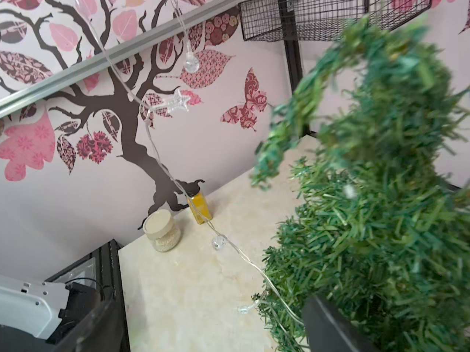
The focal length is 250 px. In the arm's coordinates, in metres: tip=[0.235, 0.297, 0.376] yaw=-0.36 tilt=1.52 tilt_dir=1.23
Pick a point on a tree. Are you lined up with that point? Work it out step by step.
Tree: pixel (389, 244)
Going straight down, the gripper lands: below the image
Gap right in the image ≈ 0.097 m
Gap up in the image ≈ 0.055 m
Image right, in the arm's axes = (cos(yaw), sin(yaw)) = (cos(-0.36), sin(-0.36)) = (0.936, -0.352)
Image up, in the arm's axes = (-sin(yaw), cos(yaw)) = (0.352, 0.936)
Move = gap right × image right + gap up × image up = 0.097 × (0.936, -0.352) + 0.055 × (0.352, 0.936) = (0.110, 0.017) m
Target = tip + move = (0.235, 0.297) + (0.110, 0.017) = (0.345, 0.314) m
Distance to move = √(0.110² + 0.017²) = 0.111 m
Lined up (within 0.02 m)? 0.111 ≥ 0.02, so no
